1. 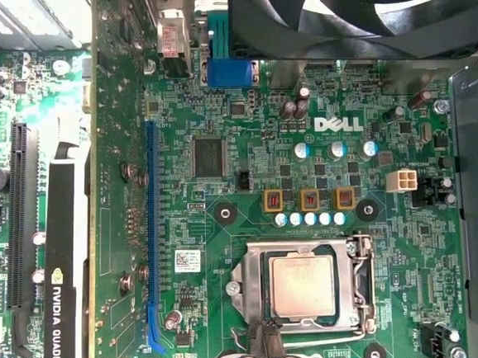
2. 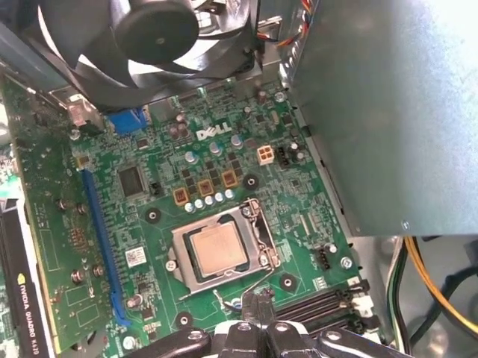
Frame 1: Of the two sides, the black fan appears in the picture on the right.
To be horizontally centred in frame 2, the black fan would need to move right.
